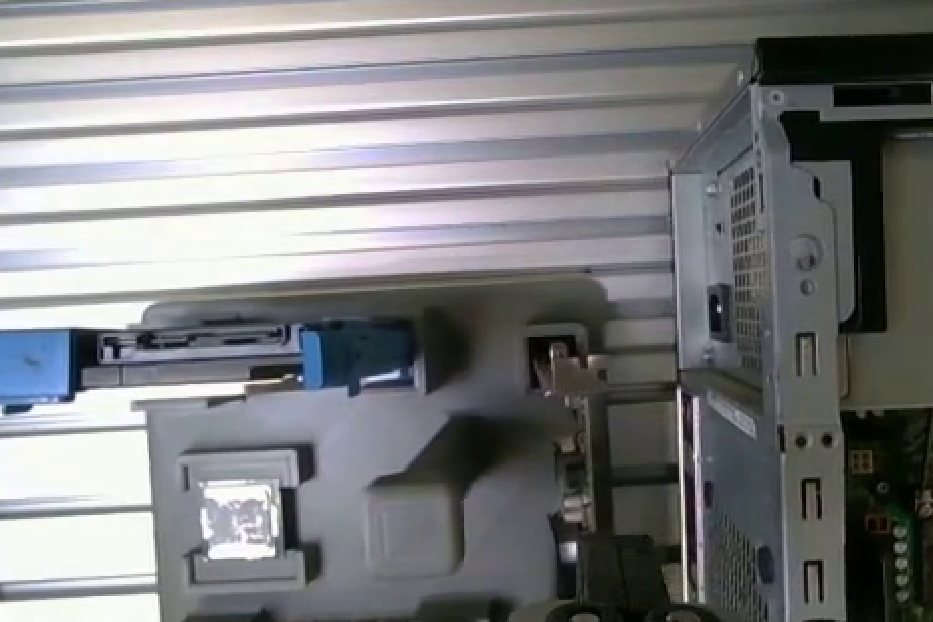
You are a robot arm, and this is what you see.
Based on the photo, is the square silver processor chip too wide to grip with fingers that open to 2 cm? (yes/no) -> yes
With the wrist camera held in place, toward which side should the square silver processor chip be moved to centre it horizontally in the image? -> right
